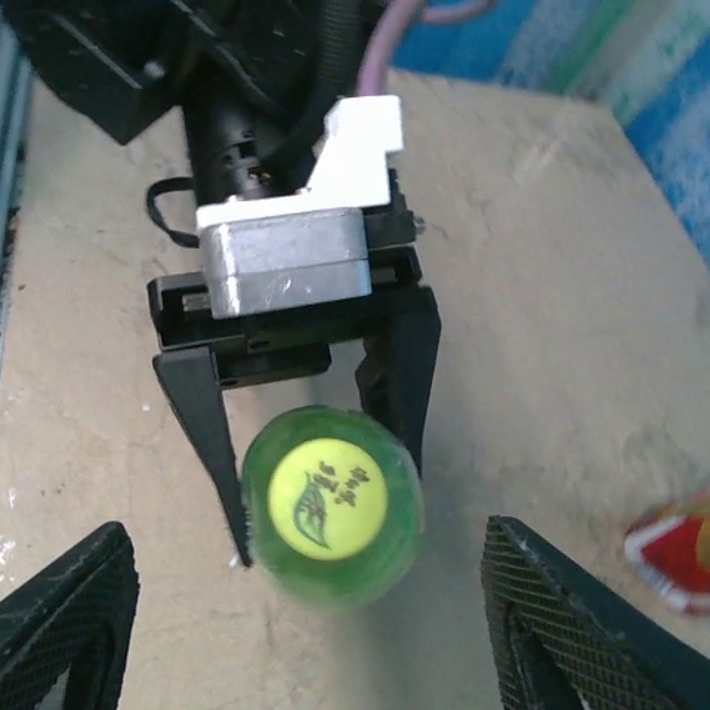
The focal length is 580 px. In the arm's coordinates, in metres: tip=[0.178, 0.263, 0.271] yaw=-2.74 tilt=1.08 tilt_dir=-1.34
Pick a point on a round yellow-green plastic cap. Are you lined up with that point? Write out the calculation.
Round yellow-green plastic cap: at (327, 496)
Going straight down, the gripper lands at: (169, 667)
Error right in the image: about 0.015 m
Error up in the image: about 0.022 m
Image right, in the arm's axes = (cos(yaw), sin(yaw)) = (cos(-2.74), sin(-2.74)) = (-0.920, -0.391)
Image up, in the arm's axes = (-sin(yaw), cos(yaw)) = (0.391, -0.920)
Move = error right * image right + error up * image up = 0.015 * (-0.920, -0.391) + 0.022 * (0.391, -0.920) = (-0.005, -0.026) m
Target = tip + move = (0.178, 0.263) + (-0.005, -0.026) = (0.173, 0.237) m
Distance to move = sqrt((-0.005)^2 + (-0.026)^2) = 0.026 m
Lined up (within 0.02 m)? 0.026 >= 0.02, so no
